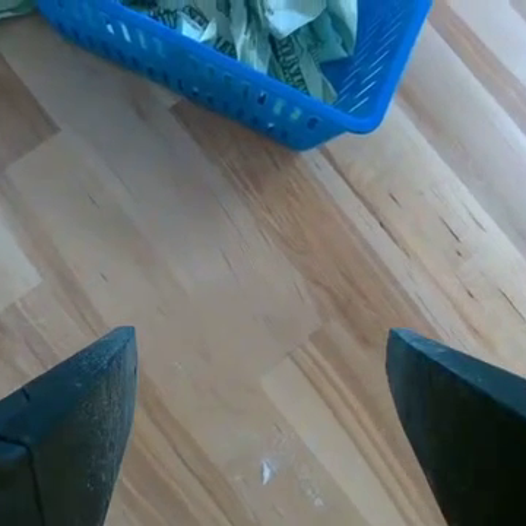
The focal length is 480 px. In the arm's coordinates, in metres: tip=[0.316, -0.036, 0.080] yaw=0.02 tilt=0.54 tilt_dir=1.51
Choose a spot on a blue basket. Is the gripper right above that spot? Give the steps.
Blue basket: pixel (97, 22)
Going straight down, the gripper lands at: (239, 346)
Offset right in the image ≈ -0.055 m
Offset up in the image ≈ 0.117 m
Image right, in the arm's axes = (cos(yaw), sin(yaw)) = (cos(0.02), sin(0.02)) = (1.000, 0.020)
Image up, in the arm's axes = (-sin(yaw), cos(yaw)) = (-0.020, 1.000)
Move = offset right * image right + offset up * image up = -0.055 * (1.000, 0.020) + 0.117 * (-0.020, 1.000) = (-0.057, 0.116) m
Goal = tip + move = (0.316, -0.036) + (-0.057, 0.116) = (0.259, 0.080) m
Distance to move = sqrt((-0.057)^2 + 0.116^2) = 0.129 m
Lined up (within 0.02 m)? 0.129 >= 0.02, so no
